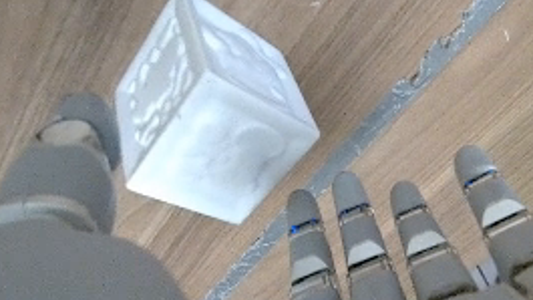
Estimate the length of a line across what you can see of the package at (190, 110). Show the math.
Physical size ≈ 7.4 cm
Opposite edges: (129, 68), (285, 175)
Size in pixels = sqrt((285 - 129)^2 + (175 - 68)^2) = 189 px
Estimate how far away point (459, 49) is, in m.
0.244
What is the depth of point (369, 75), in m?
0.234
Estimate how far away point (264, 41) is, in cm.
19.4
